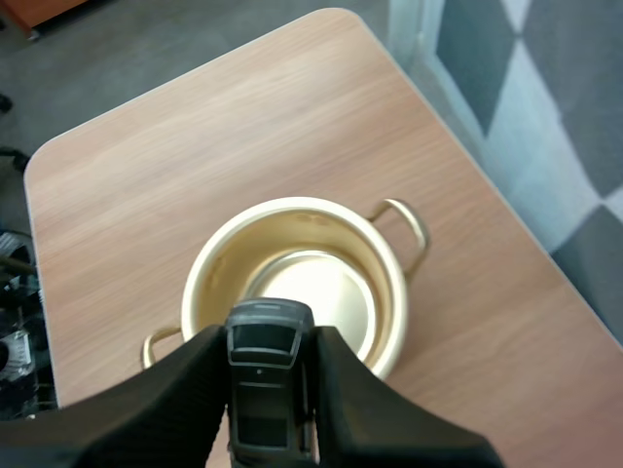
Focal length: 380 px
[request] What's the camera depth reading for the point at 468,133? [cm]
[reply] 48.8 cm.
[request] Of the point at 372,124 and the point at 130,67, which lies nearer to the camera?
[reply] The nearer one is the point at 372,124.
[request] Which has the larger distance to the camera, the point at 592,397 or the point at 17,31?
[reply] the point at 17,31
